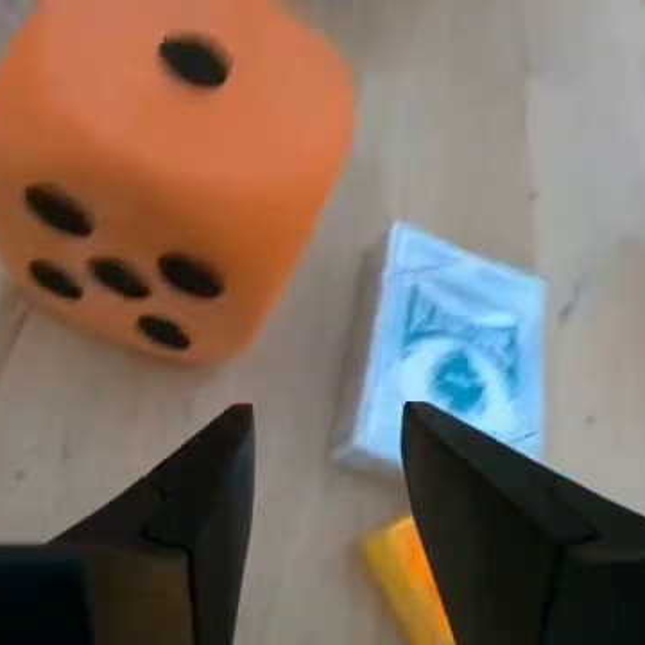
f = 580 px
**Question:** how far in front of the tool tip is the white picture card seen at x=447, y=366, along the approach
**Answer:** 8.0 centimetres.

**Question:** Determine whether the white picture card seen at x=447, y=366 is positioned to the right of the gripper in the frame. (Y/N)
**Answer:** Y.

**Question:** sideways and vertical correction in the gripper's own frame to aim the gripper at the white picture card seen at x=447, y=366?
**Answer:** 4.8 centimetres right; 2.5 centimetres down.

